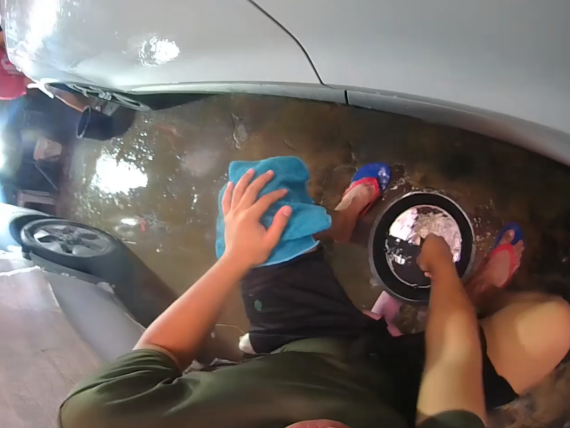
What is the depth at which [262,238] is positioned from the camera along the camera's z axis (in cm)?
46.2

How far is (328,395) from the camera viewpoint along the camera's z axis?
25.5 cm

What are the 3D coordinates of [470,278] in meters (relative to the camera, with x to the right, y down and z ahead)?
(0.547, 0.191, 0.685)

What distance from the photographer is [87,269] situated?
1121 mm

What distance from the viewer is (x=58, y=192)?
6.845ft

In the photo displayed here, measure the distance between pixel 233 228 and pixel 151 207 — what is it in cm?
113.8

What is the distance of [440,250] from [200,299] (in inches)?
18.21

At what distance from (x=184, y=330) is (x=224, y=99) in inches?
42.31

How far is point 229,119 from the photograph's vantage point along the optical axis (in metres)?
1.195

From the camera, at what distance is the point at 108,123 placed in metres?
1.731

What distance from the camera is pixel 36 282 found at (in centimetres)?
61.6

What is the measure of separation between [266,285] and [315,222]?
5.54 inches

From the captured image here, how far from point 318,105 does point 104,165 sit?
155.6 centimetres

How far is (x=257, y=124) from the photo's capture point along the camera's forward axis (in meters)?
1.108

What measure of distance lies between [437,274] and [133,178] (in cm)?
158.7

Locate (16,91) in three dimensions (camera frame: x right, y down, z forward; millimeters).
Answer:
(-1764, -813, 1125)

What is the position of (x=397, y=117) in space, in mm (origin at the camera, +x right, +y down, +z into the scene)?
(373, -299, 830)

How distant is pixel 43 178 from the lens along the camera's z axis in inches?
79.23
